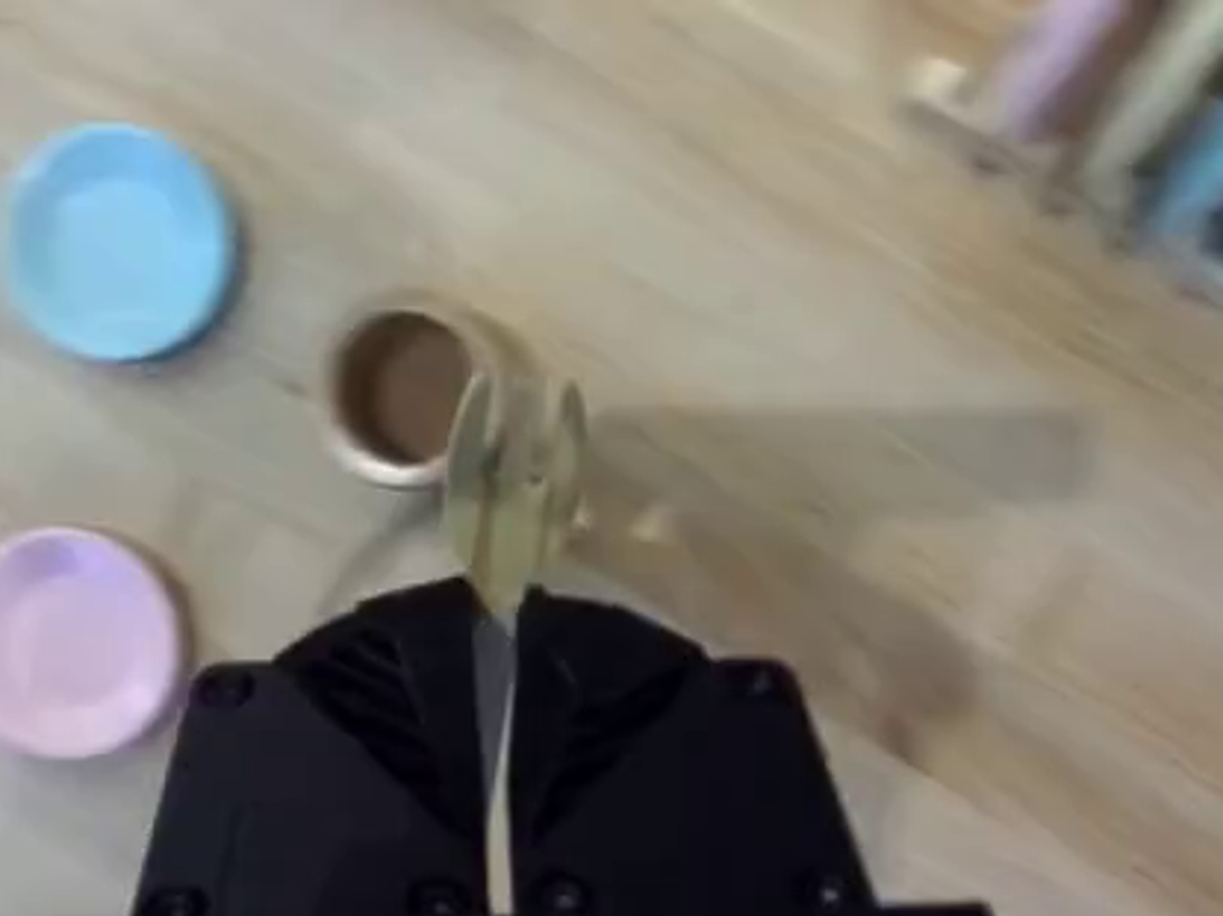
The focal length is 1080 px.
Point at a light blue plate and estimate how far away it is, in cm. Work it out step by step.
Pixel: (113, 219)
Opposite edges: (1, 242), (237, 242)
Size in pixels = 237 - 1 = 236 px
True size ≈ 8.2 cm
Depth = focal length * true size / size in pixels = 1080 * 8.2 / 236 = 37.5 cm
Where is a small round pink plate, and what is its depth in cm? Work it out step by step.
Pixel: (63, 622)
Opposite edges: (64, 528), (64, 758)
Size in pixels = 758 - 528 = 230 px
True size ≈ 7.8 cm
Depth = focal length * true size / size in pixels = 1080 * 7.8 / 230 = 36.6 cm
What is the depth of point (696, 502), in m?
0.360
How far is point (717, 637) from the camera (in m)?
0.362
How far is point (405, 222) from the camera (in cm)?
36.4
